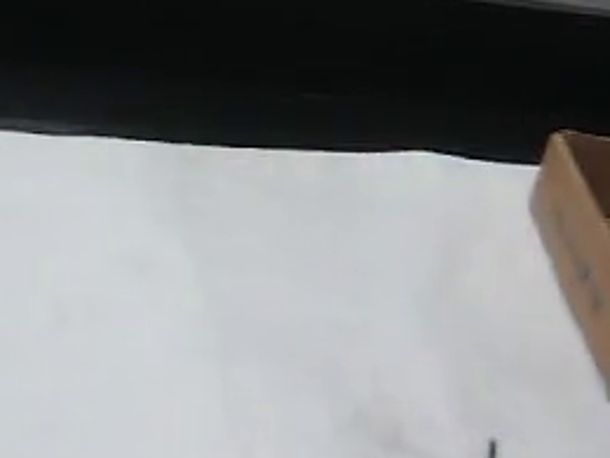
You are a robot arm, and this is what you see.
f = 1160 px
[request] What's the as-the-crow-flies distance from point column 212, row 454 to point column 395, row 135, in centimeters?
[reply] 28.3 cm
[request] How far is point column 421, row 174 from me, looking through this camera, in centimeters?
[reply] 63.0 cm
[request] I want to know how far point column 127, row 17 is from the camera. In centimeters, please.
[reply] 70.1 cm
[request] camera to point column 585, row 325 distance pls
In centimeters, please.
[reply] 53.2 cm
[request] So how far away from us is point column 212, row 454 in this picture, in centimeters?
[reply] 44.0 cm
